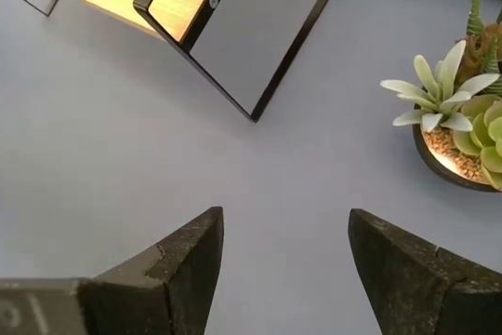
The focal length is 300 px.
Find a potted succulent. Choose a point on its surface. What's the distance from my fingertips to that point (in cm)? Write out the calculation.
Where the fingertips would meet: pixel (289, 221), depth ~ 10.9 cm
Potted succulent: pixel (481, 117), depth ~ 20.1 cm
Ahead = object depth - fingertip depth = 20.1 - 10.9 = 9.2 cm
Right of the fingertips ~ 13.8 cm
Down from the fingertips ~ -5.4 cm
Straight-line distance = sqrt(ahead**2 + right**2 + down**2) = sqrt(9.2**2 + 13.8**2 + (-5.4)**2) = 17.4 cm
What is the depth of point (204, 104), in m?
0.358
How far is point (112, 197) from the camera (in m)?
0.373
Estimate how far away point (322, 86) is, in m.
0.319
